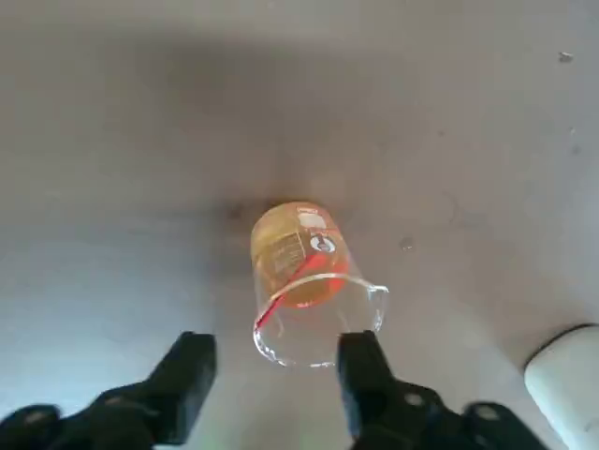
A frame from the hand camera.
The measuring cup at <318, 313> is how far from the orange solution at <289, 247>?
approximately 2.4 inches
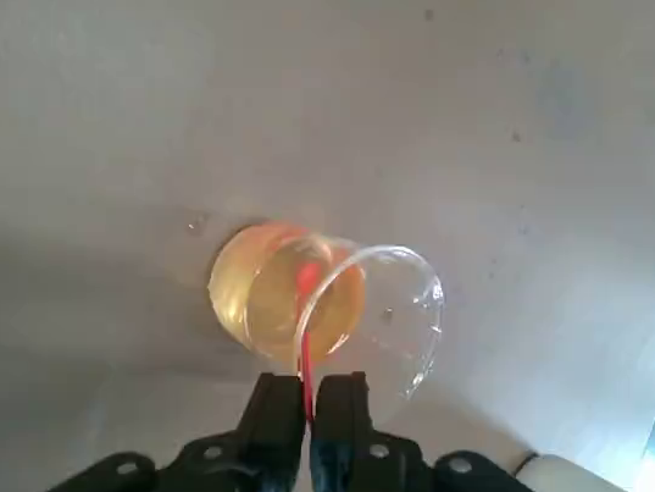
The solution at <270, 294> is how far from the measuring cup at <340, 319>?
approximately 1.8 inches
